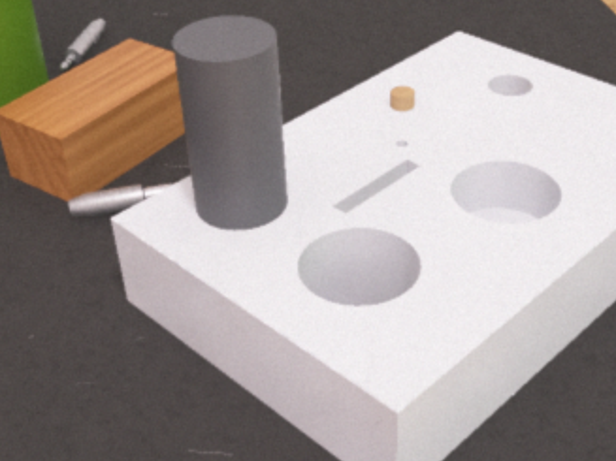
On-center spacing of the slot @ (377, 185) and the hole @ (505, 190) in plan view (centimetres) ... 4.5
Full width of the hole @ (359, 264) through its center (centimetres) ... 4.0
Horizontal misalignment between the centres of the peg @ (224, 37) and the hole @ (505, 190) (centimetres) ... 9.2
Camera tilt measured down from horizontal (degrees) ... 37
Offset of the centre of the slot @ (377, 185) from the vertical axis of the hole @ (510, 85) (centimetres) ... 9.1
